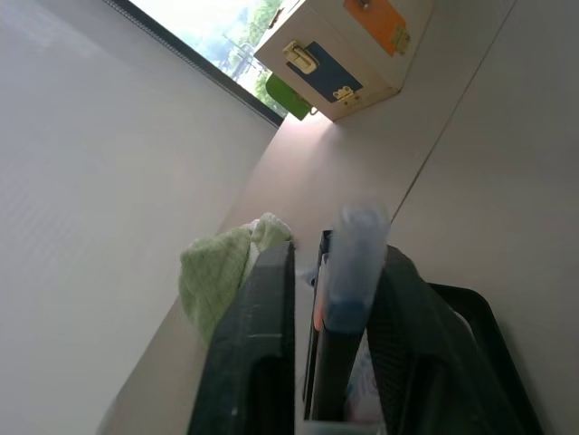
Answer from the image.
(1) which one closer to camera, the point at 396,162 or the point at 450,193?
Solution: The point at 450,193.
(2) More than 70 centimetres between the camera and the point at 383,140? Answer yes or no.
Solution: No.
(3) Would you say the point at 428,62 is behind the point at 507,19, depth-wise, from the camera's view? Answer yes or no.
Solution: Yes.
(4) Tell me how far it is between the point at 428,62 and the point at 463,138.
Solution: About 12.5 centimetres.
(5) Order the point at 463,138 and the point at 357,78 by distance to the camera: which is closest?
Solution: The point at 463,138.
